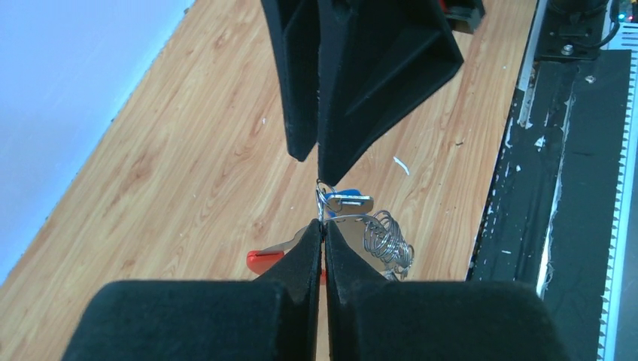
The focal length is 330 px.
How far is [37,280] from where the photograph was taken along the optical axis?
544 millimetres

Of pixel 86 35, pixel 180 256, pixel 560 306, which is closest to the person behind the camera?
pixel 560 306

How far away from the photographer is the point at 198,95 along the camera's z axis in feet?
2.02

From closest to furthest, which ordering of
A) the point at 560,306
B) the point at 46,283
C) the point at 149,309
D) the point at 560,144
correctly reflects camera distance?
1. the point at 149,309
2. the point at 560,306
3. the point at 560,144
4. the point at 46,283

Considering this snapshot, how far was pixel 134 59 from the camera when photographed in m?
0.70

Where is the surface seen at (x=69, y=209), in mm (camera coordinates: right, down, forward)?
(-472, 47, 593)

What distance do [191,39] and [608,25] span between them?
0.73 m

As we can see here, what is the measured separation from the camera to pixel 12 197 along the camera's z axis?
1.869ft

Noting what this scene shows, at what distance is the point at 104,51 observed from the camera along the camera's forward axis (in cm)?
64.5

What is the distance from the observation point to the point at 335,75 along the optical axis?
116 millimetres

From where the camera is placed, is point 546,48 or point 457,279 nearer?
point 457,279

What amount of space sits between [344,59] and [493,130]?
371 mm

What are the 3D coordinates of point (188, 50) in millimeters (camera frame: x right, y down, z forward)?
(-291, -284, 689)

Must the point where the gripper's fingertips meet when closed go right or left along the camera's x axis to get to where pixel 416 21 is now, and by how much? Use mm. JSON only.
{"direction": "right", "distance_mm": 36}

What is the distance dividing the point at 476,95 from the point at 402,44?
37.0 centimetres

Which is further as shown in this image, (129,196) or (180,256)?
(129,196)

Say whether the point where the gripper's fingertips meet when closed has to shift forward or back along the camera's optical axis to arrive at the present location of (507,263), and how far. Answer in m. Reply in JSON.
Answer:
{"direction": "forward", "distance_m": 0.201}

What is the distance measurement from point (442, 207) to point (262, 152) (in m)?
0.28

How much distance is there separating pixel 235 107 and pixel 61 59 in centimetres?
33.7

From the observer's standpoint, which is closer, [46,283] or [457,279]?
[457,279]

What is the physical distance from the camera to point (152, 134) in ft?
2.00

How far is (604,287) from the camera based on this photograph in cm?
31.5

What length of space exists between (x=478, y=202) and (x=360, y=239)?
28.8 centimetres

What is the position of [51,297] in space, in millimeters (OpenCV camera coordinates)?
(-443, 184, 520)

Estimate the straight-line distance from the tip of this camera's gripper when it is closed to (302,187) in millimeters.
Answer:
319

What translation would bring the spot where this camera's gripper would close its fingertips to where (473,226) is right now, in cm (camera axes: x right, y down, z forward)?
(17.4, 3.1, 22.7)

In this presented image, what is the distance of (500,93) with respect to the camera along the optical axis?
434 mm
